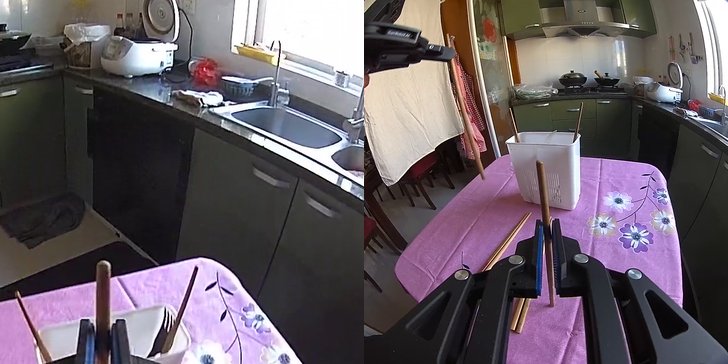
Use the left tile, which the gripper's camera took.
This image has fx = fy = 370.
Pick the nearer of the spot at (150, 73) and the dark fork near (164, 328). dark fork near (164, 328)
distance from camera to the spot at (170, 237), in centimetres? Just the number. 147
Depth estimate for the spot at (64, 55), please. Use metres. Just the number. 1.94
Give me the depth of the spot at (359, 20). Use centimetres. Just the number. 135
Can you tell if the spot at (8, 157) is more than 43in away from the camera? yes
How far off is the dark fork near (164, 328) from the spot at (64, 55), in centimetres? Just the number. 191
